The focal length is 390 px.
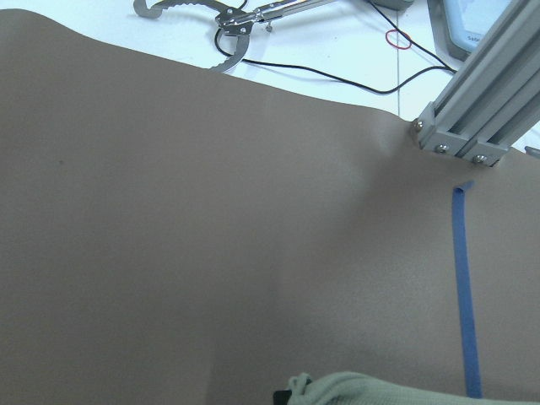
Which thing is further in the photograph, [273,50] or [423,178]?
[273,50]

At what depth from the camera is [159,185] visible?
258 mm

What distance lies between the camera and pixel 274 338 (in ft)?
0.729

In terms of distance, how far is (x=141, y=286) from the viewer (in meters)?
0.223

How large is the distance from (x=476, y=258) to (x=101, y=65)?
12.28 inches

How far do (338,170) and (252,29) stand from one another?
0.317 m

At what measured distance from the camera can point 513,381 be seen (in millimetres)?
237

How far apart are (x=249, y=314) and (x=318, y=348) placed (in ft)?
0.144

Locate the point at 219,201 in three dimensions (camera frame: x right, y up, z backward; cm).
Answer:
(-3.4, 0.2, -26.1)

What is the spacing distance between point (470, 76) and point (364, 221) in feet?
0.402

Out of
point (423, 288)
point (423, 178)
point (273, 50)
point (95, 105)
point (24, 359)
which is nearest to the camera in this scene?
point (24, 359)

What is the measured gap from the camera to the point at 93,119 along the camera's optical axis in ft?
0.899

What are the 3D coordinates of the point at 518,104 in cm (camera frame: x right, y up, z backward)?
(17.1, 6.9, -27.0)

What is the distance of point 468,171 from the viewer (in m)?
0.318

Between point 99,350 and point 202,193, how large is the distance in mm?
110

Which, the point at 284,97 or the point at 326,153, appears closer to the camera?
the point at 326,153

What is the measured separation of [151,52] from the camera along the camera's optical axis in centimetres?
46.6

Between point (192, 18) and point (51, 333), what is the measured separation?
43.7cm

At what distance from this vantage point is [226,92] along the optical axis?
1.024 feet

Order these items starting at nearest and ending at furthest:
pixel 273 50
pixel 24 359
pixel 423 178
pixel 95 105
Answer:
pixel 24 359 → pixel 95 105 → pixel 423 178 → pixel 273 50

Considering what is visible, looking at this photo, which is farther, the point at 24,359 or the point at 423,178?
the point at 423,178

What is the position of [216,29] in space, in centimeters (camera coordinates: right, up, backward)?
(-7.0, 22.6, -50.7)

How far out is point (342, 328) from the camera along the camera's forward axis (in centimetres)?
23.3
